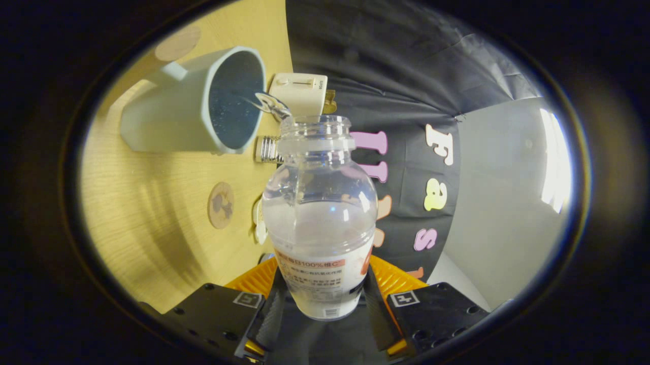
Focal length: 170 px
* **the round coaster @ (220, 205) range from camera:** 20.4 cm.
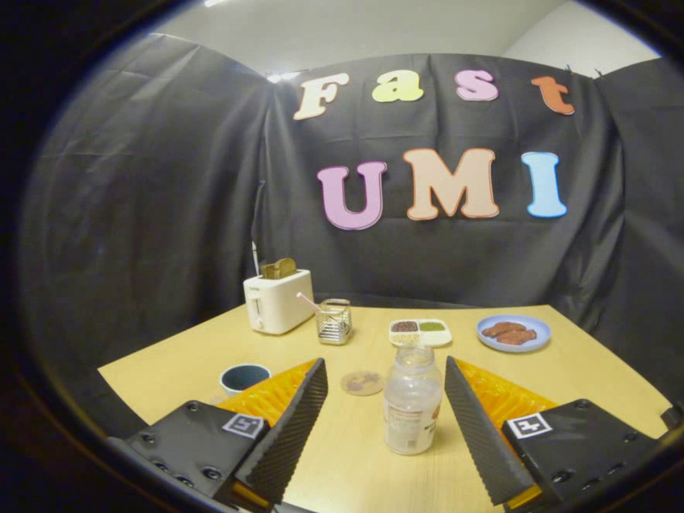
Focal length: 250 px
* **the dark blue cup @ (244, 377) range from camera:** 31.5 cm.
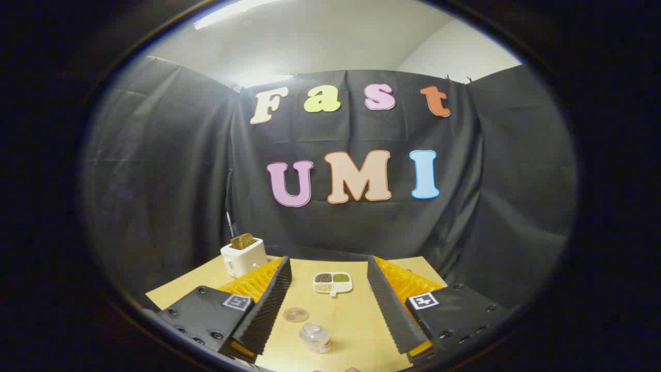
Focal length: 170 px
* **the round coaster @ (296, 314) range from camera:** 38.7 cm.
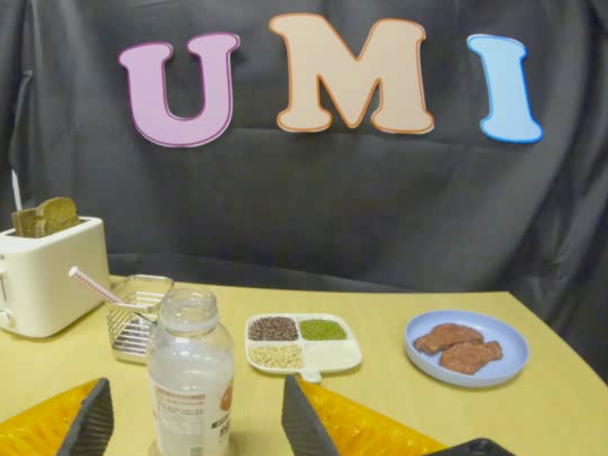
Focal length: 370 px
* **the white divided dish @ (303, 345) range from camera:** 45.6 cm.
